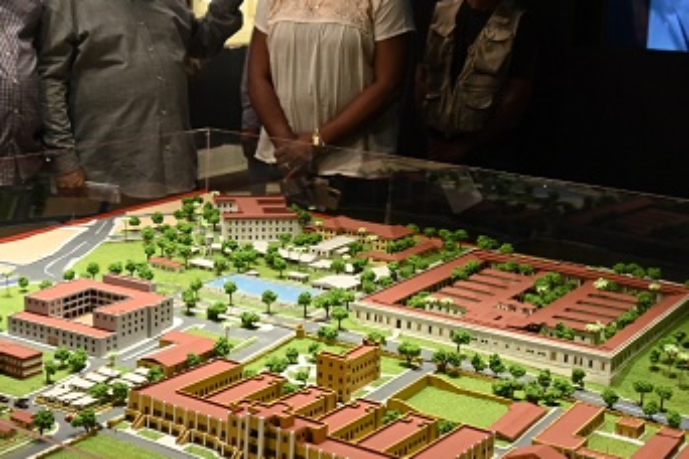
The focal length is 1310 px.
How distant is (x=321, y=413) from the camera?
2.52 meters

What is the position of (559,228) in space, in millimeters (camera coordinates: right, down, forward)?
(627, -4, 3851)

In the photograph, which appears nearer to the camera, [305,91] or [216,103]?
[305,91]

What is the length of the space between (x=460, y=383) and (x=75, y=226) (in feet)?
4.85

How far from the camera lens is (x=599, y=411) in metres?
2.70

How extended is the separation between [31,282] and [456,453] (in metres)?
1.40

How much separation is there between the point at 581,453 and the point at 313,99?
233 cm

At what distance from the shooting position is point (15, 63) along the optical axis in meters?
4.27

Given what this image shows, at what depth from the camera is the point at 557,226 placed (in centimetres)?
385

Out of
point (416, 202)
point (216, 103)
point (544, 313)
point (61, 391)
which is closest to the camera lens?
point (61, 391)

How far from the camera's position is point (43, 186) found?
12.8 ft

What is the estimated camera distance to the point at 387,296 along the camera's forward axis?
333 cm

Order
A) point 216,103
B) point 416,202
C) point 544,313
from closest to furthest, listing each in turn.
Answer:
point 544,313 → point 416,202 → point 216,103

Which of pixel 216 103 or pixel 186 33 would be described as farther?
pixel 216 103

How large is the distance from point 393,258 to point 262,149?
727 mm

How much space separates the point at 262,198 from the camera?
410 centimetres

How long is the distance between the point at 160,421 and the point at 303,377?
388mm

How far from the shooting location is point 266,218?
4.00 meters

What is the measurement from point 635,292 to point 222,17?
6.02ft

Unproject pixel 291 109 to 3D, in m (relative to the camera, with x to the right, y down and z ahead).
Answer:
(-0.19, -0.42, 4.59)

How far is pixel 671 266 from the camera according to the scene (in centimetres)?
367

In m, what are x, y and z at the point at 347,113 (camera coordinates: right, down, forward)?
(0.01, -0.40, 4.48)
